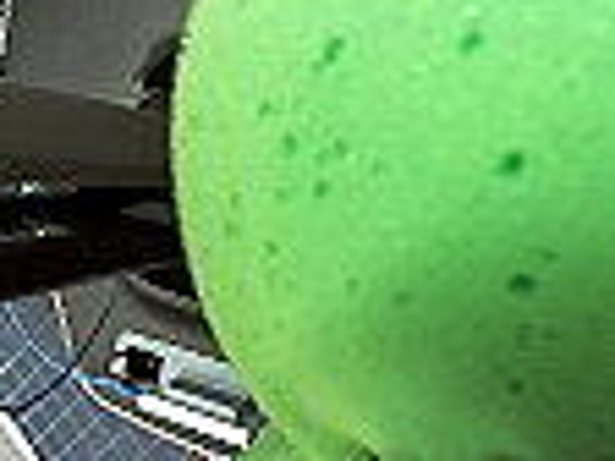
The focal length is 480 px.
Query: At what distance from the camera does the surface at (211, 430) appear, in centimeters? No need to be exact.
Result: Somewhere near 40 centimeters.
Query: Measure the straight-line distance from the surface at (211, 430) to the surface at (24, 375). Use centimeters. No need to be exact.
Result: Around 77 centimeters.
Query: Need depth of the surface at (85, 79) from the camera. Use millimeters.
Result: Roughly 467 millimeters from the viewpoint.
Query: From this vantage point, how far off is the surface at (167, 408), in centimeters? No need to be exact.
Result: 41 centimeters.
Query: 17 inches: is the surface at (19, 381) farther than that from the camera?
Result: yep
